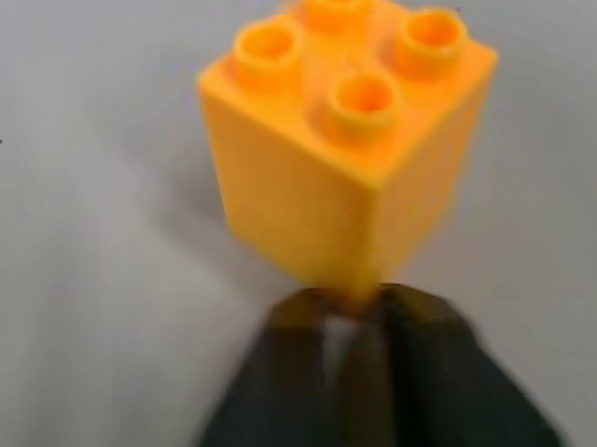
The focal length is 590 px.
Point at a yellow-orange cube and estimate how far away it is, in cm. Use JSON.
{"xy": [342, 101], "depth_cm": 7.5}
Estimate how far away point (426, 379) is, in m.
0.071
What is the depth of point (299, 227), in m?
0.091
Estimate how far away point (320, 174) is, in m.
0.078
